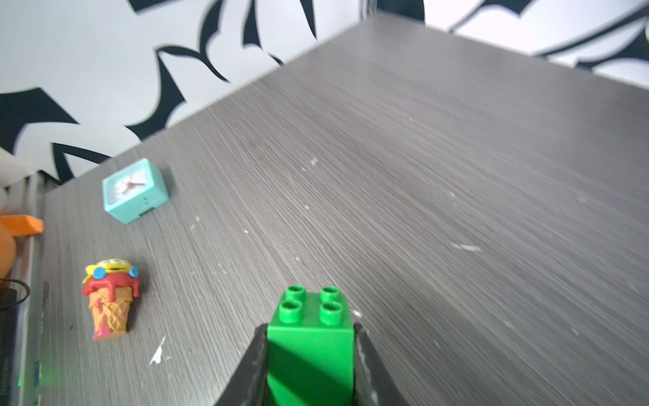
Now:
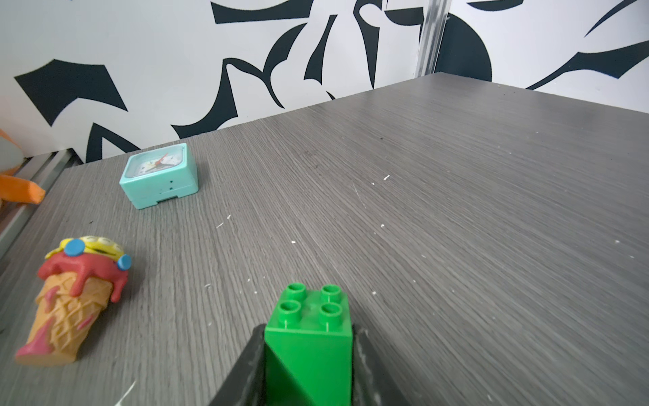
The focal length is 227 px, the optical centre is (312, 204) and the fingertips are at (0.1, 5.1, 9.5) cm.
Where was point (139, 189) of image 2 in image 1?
[123, 211]
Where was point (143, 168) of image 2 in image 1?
[118, 189]
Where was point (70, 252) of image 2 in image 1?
[98, 277]
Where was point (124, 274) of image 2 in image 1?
[136, 279]
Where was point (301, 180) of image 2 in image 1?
[249, 175]
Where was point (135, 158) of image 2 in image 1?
[108, 182]
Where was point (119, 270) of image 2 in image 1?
[132, 278]
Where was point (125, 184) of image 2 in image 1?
[110, 210]
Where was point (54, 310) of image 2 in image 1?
[103, 311]
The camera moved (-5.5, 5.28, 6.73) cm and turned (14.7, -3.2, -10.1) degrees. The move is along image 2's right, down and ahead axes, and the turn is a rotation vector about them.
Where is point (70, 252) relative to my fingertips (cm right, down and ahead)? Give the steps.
Match in image 1: (98, 277)
Lens distortion: small, but non-square pixels can throw off triangulation
Estimated depth ≈ 13.2 cm
Right of the camera ≈ -14.1 cm
Down from the camera ≈ 2.6 cm
From the fingertips = (right, down, depth) - fingertips = (-14.1, 2.6, 13.2) - (0.1, 5.1, 9.5) = (-14.2, -2.5, 3.7) cm
Between the fingers? no
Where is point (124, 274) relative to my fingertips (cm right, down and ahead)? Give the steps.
Match in image 1: (136, 279)
Lens distortion: small, but non-square pixels can throw off triangulation
Estimated depth ≈ 14.9 cm
Right of the camera ≈ -12.3 cm
Down from the camera ≈ 4.2 cm
From the fingertips = (right, down, depth) - fingertips = (-12.3, 4.2, 14.9) - (0.1, 5.1, 9.5) = (-12.4, -0.9, 5.4) cm
Between the fingers? no
